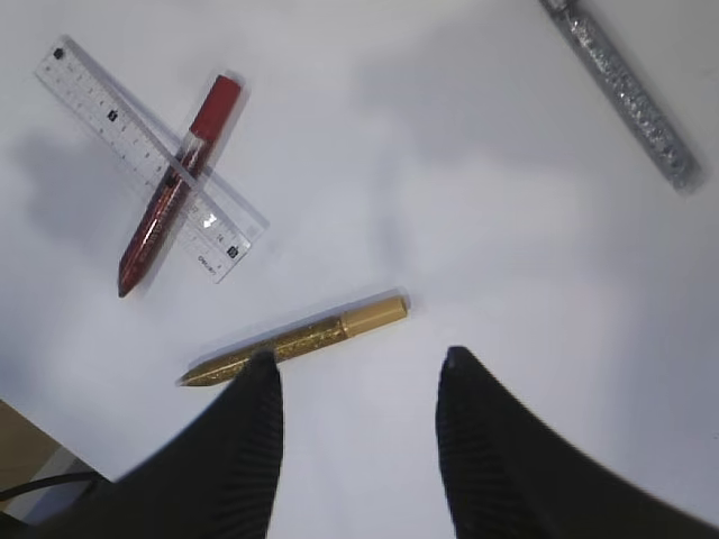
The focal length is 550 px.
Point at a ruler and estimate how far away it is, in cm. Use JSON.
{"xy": [218, 227], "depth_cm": 29.0}
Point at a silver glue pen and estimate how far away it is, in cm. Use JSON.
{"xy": [633, 101], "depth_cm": 25.0}
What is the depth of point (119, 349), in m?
0.319
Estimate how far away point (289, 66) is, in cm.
28.3
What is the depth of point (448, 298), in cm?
27.9
